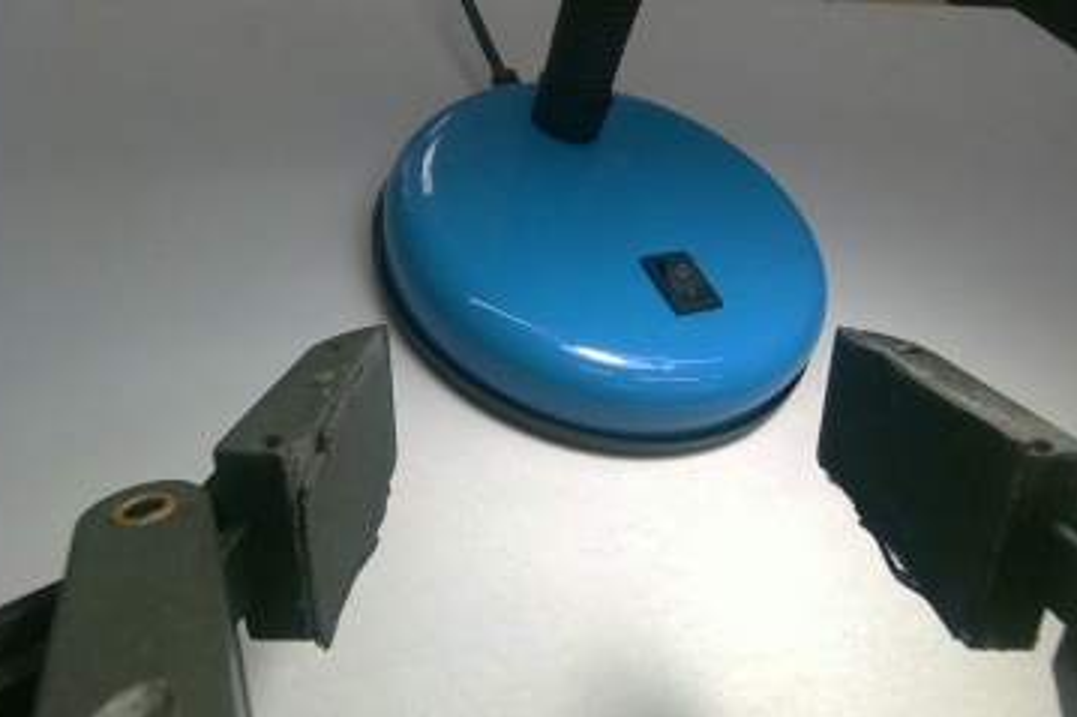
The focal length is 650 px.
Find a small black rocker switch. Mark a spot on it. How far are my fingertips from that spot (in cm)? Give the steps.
Where the fingertips would meet: at (601, 371), depth ≈ 11.2 cm
Small black rocker switch: at (682, 280), depth ≈ 17.7 cm
Forward = object depth - fingertip depth = 17.7 - 11.2 = 6.5 cm
Right of the fingertips ≈ 2.8 cm
Down from the fingertips ≈ -2.4 cm
Straight-line distance = sqrt(forward^2 + right^2 + down^2) = sqrt(6.5^2 + 2.8^2 + (-2.4)^2) = 7.5 cm
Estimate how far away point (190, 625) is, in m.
0.049
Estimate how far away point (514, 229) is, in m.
0.178
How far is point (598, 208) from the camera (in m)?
0.191
